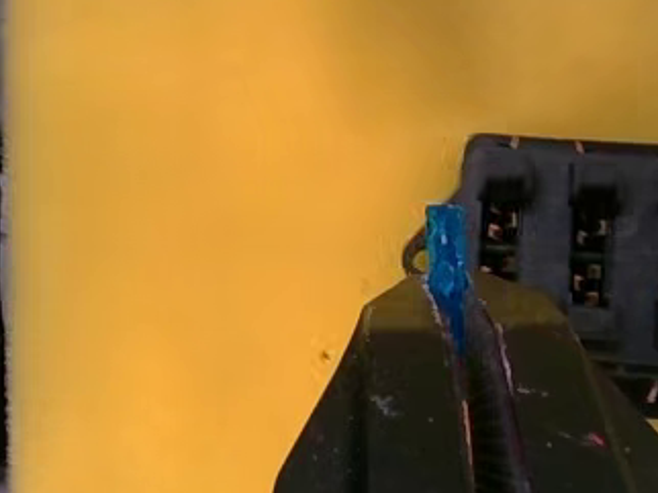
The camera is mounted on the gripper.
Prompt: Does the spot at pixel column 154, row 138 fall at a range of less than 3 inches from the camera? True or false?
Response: False.

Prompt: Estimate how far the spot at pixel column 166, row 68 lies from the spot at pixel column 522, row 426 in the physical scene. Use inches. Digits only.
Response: 5.6

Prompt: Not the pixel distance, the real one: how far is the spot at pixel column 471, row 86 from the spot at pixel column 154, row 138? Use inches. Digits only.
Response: 2.8

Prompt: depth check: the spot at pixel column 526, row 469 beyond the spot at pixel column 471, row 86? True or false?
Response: False.

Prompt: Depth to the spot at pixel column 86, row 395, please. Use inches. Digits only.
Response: 6.9

